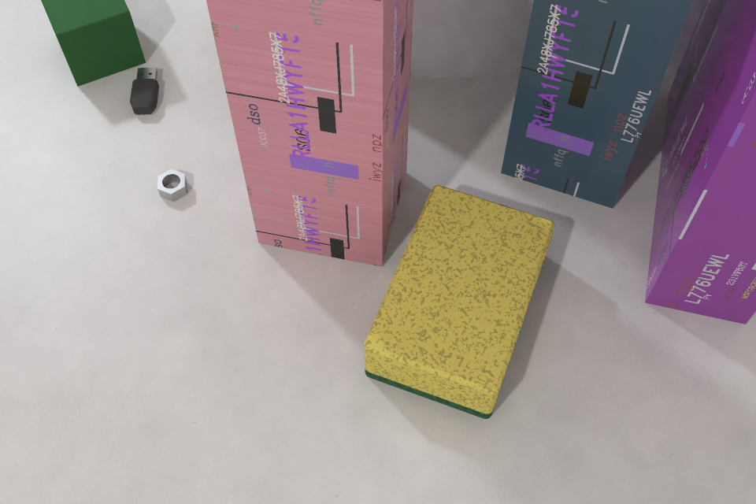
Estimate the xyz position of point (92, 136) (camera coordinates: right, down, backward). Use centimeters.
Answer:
(-17.9, -7.2, -57.2)

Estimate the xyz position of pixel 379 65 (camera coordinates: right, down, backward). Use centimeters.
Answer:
(0.0, -7.8, -38.0)

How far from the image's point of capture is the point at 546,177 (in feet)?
1.778

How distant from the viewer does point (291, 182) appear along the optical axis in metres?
0.468

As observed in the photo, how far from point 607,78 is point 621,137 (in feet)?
0.141

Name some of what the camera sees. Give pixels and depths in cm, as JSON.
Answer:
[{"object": "nut", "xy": [170, 179], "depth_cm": 55.0}, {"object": "sponge", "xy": [458, 301], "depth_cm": 46.8}]

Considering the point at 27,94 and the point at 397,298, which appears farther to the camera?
the point at 27,94

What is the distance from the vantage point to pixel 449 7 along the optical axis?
0.544 metres

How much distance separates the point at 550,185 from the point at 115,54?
28.9cm

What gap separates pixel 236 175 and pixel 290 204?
83 millimetres

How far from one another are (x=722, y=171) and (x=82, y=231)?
0.353 metres

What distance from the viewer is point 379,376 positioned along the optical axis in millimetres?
480

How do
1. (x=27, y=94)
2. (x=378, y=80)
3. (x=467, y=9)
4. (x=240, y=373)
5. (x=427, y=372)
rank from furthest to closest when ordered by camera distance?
1. (x=27, y=94)
2. (x=467, y=9)
3. (x=240, y=373)
4. (x=427, y=372)
5. (x=378, y=80)

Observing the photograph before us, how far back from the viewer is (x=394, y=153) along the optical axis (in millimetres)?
476

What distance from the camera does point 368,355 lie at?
46.2 centimetres

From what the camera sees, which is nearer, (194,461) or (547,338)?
(194,461)

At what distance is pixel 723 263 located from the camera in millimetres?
459

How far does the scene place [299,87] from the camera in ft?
1.322
